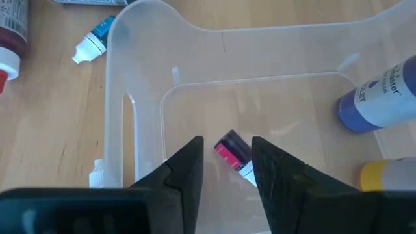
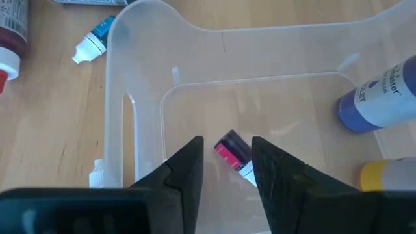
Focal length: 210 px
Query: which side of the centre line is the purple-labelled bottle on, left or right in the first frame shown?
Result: right
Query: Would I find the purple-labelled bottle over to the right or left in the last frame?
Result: right
